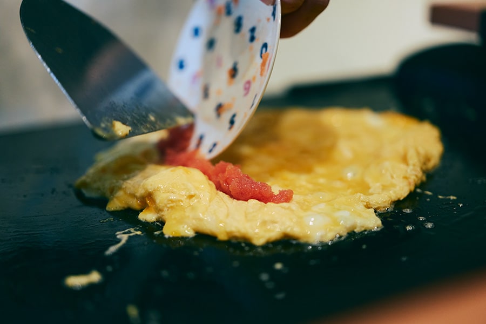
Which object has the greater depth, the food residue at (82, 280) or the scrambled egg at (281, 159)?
Probably the scrambled egg.
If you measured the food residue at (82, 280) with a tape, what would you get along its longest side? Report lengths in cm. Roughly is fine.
Maybe 2 centimetres.
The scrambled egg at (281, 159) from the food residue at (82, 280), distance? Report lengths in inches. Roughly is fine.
Around 6 inches.
